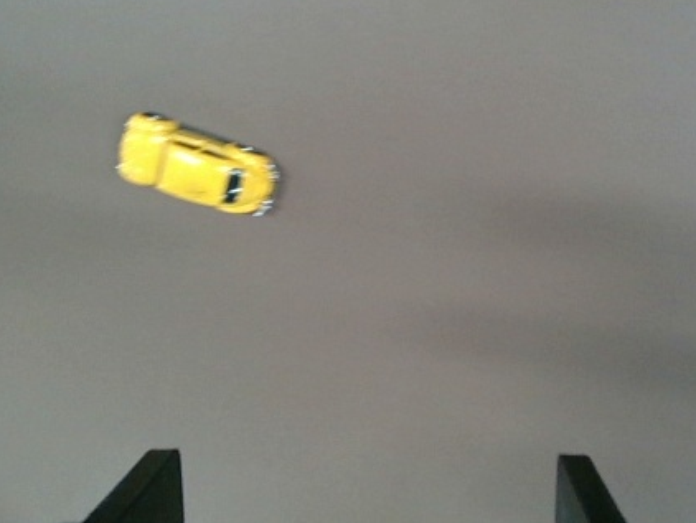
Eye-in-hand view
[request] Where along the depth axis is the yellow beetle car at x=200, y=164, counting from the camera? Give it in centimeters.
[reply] Roughly 43.6 cm.
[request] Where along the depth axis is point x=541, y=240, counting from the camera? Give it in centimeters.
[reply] Roughly 45.1 cm.
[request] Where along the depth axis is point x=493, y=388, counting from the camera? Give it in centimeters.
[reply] Roughly 49.5 cm.
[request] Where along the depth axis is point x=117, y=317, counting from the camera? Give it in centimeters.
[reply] Roughly 51.8 cm.
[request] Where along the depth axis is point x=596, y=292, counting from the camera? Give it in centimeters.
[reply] Roughly 45.9 cm.
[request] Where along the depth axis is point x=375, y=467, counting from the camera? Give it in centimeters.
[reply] Roughly 53.3 cm.
